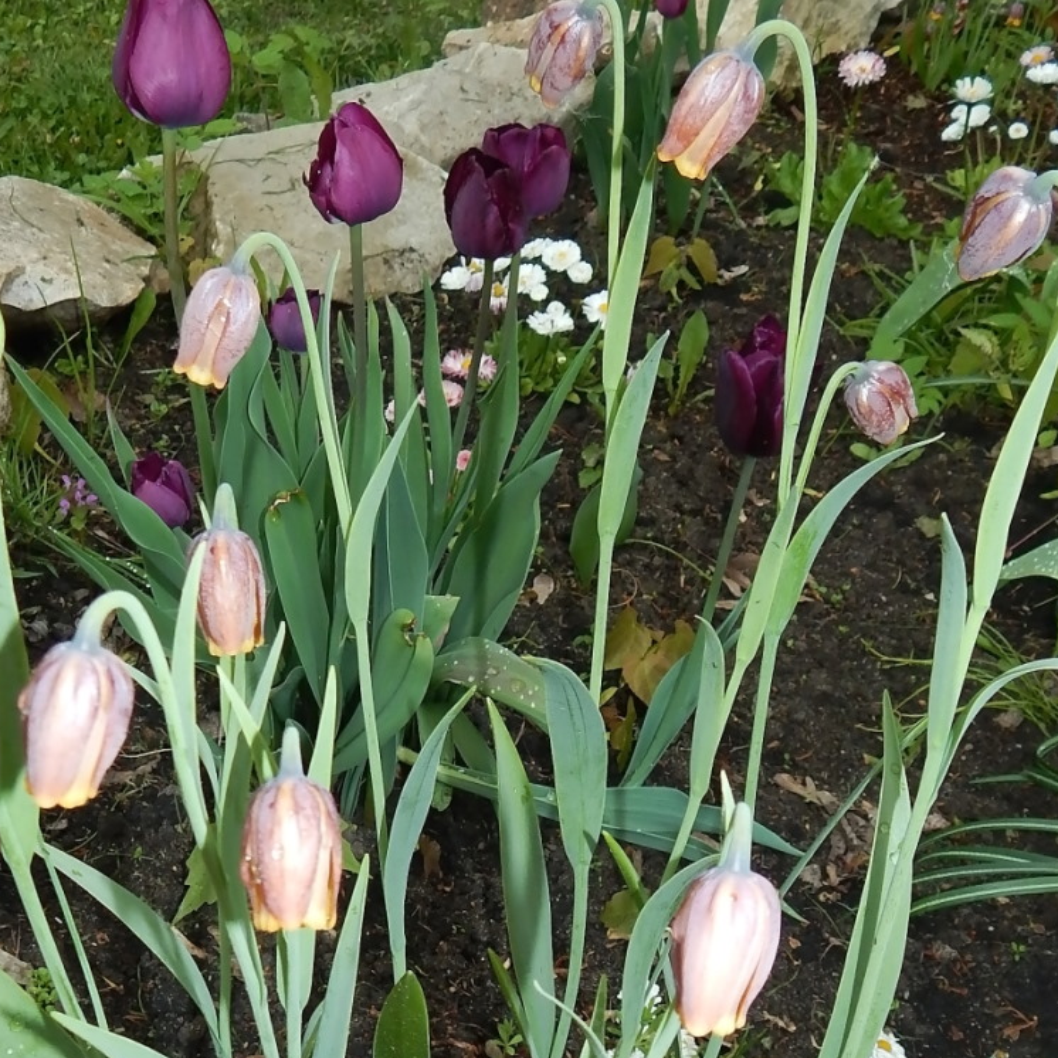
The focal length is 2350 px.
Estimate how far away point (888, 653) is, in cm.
137.1
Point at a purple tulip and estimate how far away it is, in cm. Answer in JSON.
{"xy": [172, 54], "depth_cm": 98.5}
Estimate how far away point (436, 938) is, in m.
1.174
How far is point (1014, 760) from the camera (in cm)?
131.1
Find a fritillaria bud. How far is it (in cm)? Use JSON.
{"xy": [724, 938], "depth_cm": 67.4}
